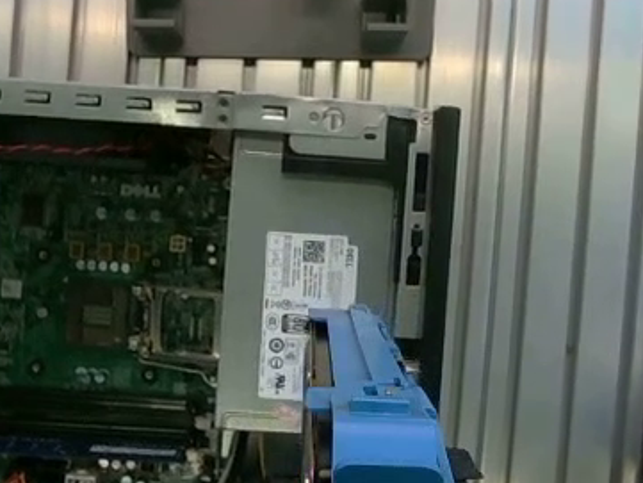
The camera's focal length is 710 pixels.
Tell me the distance between the camera and the spot at [141, 293].
A: 18.2 inches
B: 11.1 inches

A

For this image, is the spot at [171, 401] less than 15 inches away from the camera?
A: No
B: Yes

A

distance camera the spot at [77, 264]
A: 28.9 inches
B: 18.1 inches
C: 46.0 inches

B

How far is the spot at [490, 259] from me, looking through this camera?
A: 39.7 inches
B: 164.9 inches
C: 19.5 inches
D: 80.9 inches

C

Would you say the spot at [526, 116] lies more than 30 inches from where the camera is?
A: Yes
B: No

B

